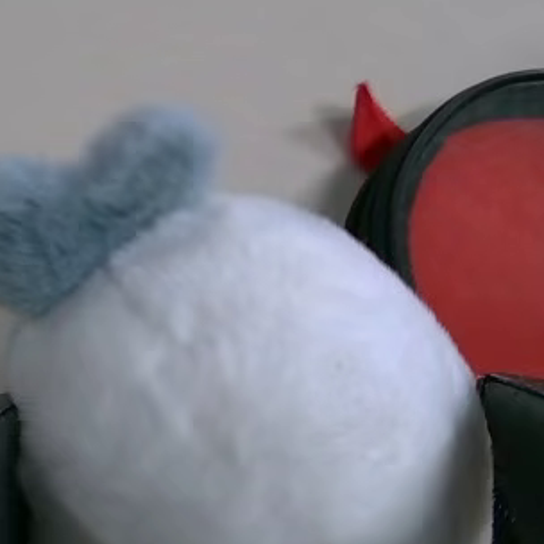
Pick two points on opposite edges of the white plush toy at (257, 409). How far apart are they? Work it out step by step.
True size ≈ 6.0 cm
Opposite edges: (20, 460), (465, 366)
Apparent size = √((465 − 20)² + (460 − 366)²) = 455 px
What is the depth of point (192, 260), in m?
0.086
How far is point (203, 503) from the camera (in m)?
0.077
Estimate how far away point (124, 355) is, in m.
0.081
